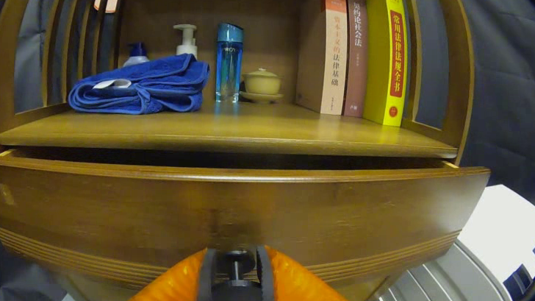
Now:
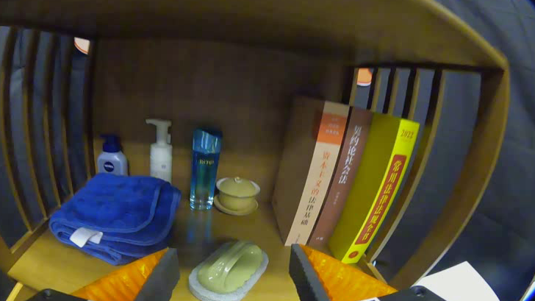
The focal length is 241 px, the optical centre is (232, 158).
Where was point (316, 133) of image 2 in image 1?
[324, 5]
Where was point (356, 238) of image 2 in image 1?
[389, 89]
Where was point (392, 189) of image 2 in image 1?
[402, 37]
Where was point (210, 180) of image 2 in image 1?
[235, 71]
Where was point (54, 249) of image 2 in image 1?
[68, 117]
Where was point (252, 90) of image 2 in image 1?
[264, 5]
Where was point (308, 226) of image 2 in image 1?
[339, 87]
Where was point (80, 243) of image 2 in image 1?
[104, 85]
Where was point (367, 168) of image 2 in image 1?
[375, 30]
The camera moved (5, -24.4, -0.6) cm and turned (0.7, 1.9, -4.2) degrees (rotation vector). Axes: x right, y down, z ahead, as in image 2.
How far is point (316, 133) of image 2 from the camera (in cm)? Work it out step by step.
Match in image 1: (324, 5)
Lens distortion: too large to triangulate
Estimated depth ≈ 32.6 cm
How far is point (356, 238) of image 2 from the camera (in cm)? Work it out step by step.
Match in image 1: (389, 89)
Lens distortion: too large to triangulate
Estimated depth ≈ 31.3 cm
